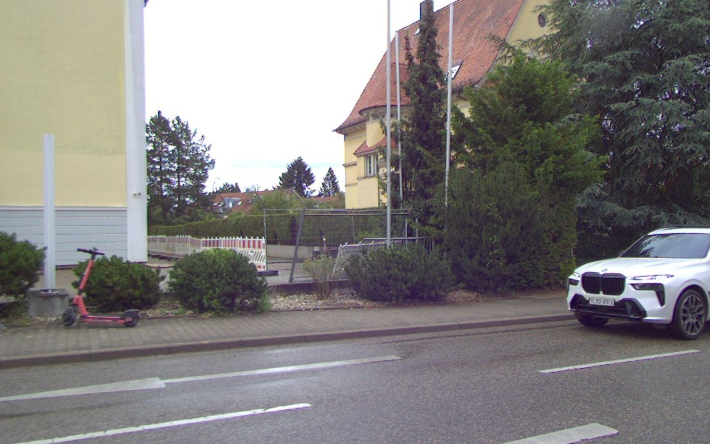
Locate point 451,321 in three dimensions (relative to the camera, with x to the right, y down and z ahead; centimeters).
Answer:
(173, 170, 1001)

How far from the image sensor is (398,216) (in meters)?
16.1

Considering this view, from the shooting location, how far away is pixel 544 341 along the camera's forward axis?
8266 millimetres

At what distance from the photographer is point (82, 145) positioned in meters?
20.3

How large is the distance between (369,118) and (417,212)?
1971 centimetres

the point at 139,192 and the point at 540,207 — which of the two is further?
the point at 139,192

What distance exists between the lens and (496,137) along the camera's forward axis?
14833mm

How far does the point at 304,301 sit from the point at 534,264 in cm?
594

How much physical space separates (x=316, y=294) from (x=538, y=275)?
226 inches

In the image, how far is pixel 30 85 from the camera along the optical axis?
1949 cm

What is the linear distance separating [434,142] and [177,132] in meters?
52.2

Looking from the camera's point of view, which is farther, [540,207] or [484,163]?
[484,163]

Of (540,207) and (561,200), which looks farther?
(561,200)

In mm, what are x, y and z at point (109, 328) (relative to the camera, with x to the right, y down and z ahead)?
(-3862, 1605, 8756)

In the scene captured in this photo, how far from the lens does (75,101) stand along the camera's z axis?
20.2m

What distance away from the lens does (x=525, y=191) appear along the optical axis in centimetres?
1300

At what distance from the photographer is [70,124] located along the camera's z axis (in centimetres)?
2013

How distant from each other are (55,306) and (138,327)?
59.9 inches

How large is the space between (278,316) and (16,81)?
15.2 meters

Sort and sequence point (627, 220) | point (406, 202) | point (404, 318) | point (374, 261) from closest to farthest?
point (404, 318), point (374, 261), point (406, 202), point (627, 220)

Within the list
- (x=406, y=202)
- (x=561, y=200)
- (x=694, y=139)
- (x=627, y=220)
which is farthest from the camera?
(x=627, y=220)

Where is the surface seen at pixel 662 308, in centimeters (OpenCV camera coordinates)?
(493, 133, 903)

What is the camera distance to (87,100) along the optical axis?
20442mm
